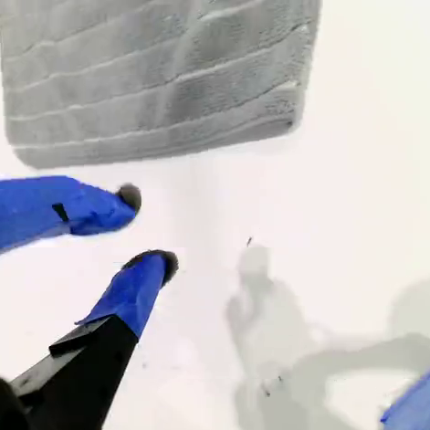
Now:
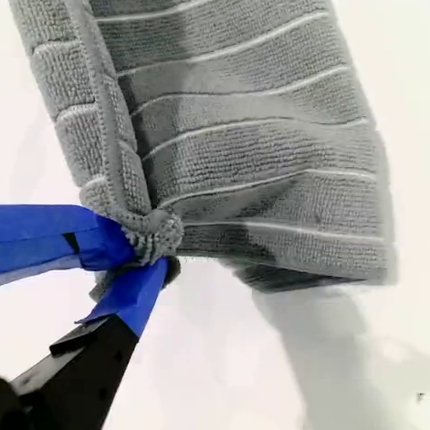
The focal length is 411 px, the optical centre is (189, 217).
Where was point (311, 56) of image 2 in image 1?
out of view
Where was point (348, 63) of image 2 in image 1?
out of view
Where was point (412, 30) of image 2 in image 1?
out of view
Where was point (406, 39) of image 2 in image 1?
out of view
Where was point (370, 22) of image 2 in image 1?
out of view
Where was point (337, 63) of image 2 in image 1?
out of view
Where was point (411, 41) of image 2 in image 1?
out of view
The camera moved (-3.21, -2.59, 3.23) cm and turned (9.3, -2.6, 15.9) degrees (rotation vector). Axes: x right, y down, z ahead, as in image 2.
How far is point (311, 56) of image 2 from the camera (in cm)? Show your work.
Match in image 1: out of view, so can't triangulate
Depth ≈ 17.7 cm
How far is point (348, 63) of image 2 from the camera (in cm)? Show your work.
Match in image 1: out of view, so can't triangulate
Depth ≈ 17.7 cm
